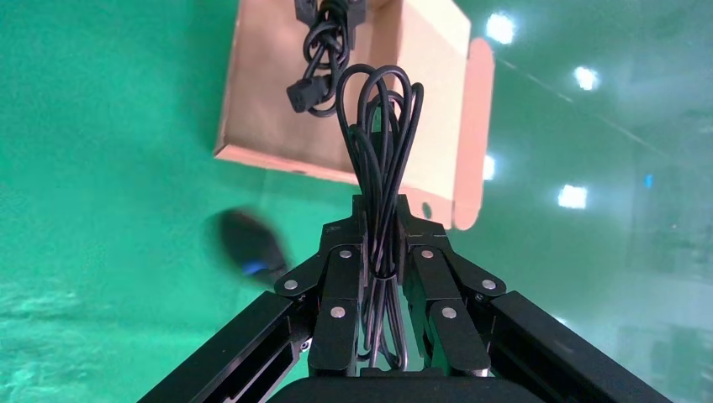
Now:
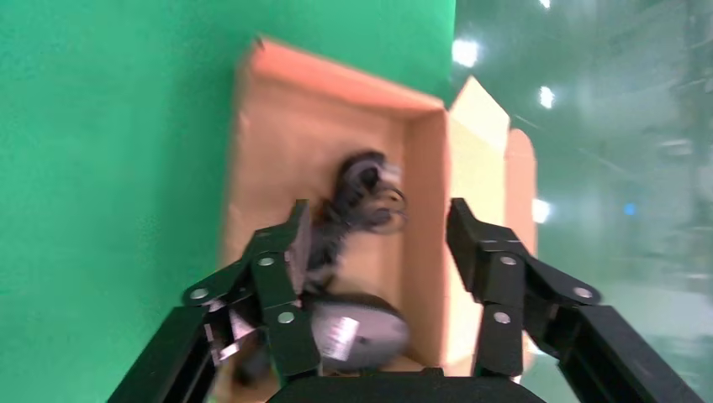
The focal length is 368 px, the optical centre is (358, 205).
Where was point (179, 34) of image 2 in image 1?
out of view
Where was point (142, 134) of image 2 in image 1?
out of view
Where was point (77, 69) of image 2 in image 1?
out of view
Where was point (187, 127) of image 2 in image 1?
out of view
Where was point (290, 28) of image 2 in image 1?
out of view
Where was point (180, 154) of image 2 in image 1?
out of view
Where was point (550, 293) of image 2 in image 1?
on the gripper
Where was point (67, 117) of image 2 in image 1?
out of view
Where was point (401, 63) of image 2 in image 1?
out of view
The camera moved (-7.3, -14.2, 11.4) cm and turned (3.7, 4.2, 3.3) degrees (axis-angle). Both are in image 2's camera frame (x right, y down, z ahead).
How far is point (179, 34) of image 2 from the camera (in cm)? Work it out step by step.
In image 1: out of view, so can't triangulate
Estimated depth ≈ 25.5 cm
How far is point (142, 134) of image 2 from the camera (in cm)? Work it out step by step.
In image 1: out of view, so can't triangulate
Estimated depth ≈ 23.9 cm
